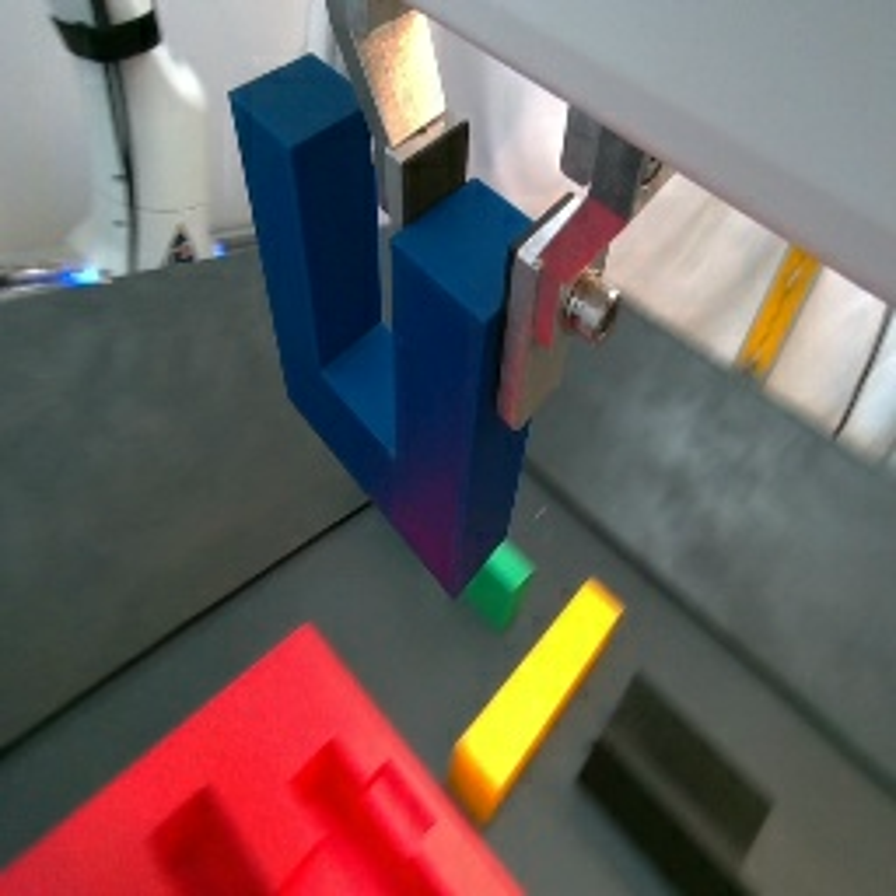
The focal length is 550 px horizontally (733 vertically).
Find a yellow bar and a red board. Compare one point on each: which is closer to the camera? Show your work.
Yellow bar: at (491, 757), depth ≈ 38.1 cm
Red board: at (292, 778), depth ≈ 32.3 cm
Comparison: 32.3 < 38.1
Closer to the camera: red board
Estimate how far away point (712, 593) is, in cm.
57.6
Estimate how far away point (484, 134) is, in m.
0.808
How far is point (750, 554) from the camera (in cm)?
57.3
